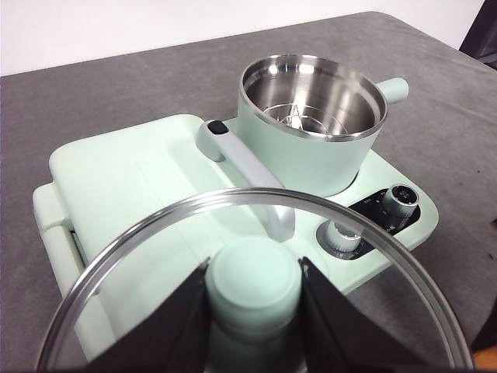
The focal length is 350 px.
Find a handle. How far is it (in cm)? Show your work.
Pixel: (394, 88)
Opposite edges: (390, 78), (398, 102)
Span in the image = sqrt((398 - 390)^2 + (102 - 78)^2) = 25 px
Real span ≈ 3.2 cm
Distance from the camera = focal length * real span / span in the image = 350 * 3.2 / 25 = 44.8 cm
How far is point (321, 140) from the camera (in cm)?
32.4
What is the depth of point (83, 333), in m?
0.24
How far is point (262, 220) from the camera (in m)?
0.31
